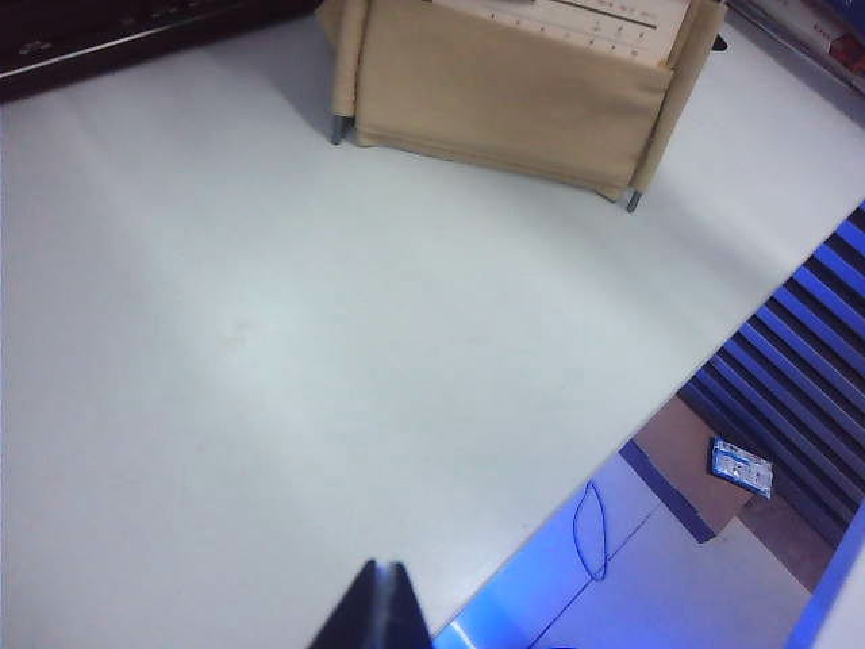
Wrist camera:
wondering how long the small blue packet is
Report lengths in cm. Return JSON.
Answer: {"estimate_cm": 14}
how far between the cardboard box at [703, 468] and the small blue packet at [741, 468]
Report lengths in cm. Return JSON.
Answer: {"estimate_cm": 7}
